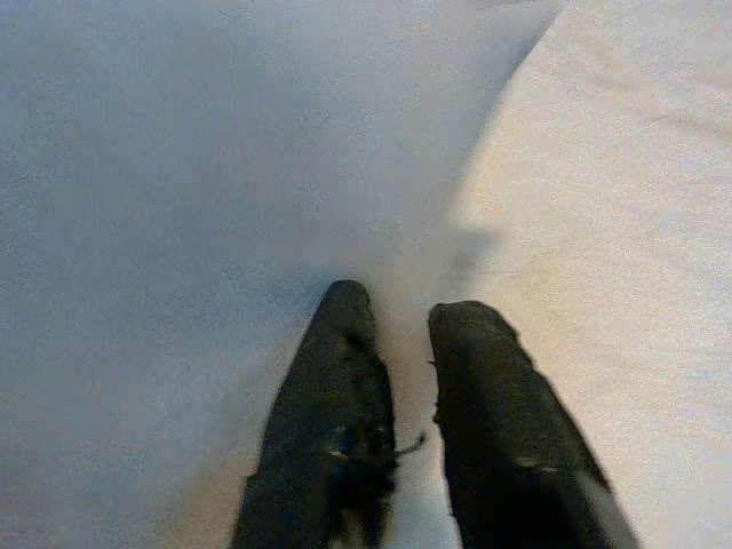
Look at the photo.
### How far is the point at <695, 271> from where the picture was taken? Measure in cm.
Roughly 28.6 cm

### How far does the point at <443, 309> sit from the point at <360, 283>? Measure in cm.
Roughly 1.7 cm

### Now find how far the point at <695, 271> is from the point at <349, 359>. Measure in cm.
Roughly 29.8 cm

